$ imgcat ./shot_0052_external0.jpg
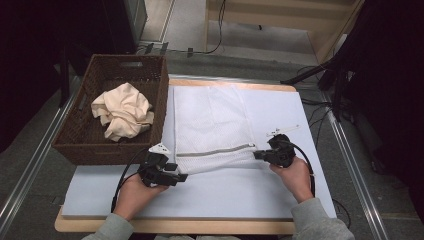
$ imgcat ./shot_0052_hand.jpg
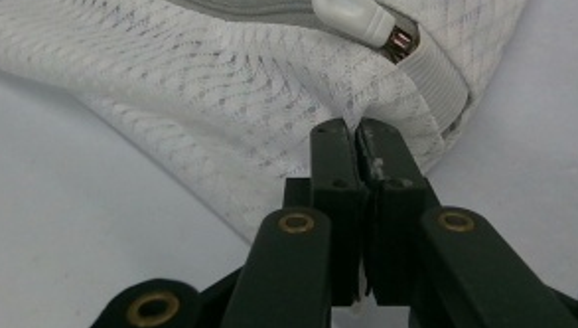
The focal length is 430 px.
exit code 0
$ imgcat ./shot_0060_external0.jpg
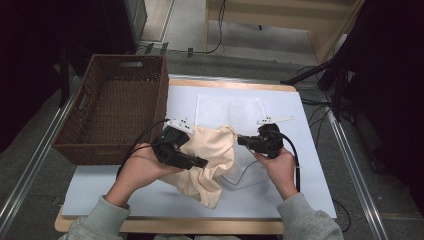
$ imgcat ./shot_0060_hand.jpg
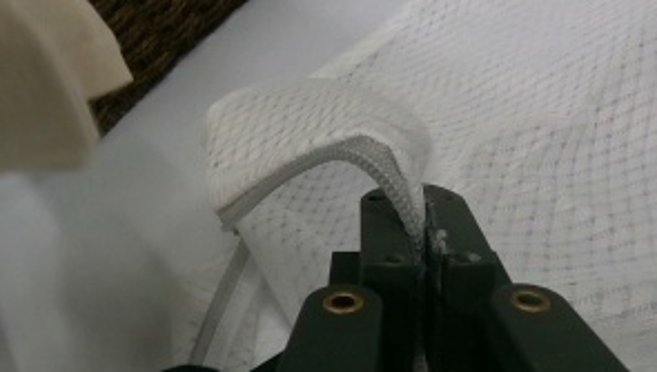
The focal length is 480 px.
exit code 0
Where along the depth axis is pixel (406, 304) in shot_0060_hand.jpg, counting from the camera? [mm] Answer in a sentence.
Pixel (406, 304) in shot_0060_hand.jpg has a depth from the camera of 80 millimeters.

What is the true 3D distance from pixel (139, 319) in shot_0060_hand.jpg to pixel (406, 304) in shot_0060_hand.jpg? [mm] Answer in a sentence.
The vector from pixel (139, 319) in shot_0060_hand.jpg to pixel (406, 304) in shot_0060_hand.jpg has a length of 184 millimeters.

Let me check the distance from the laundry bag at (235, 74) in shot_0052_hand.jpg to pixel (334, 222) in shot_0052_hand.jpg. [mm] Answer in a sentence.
The straight-line distance between the laundry bag at (235, 74) in shot_0052_hand.jpg and pixel (334, 222) in shot_0052_hand.jpg is 74 millimeters.

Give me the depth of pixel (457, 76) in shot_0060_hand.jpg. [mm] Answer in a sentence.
The depth at pixel (457, 76) in shot_0060_hand.jpg is 230 millimeters.

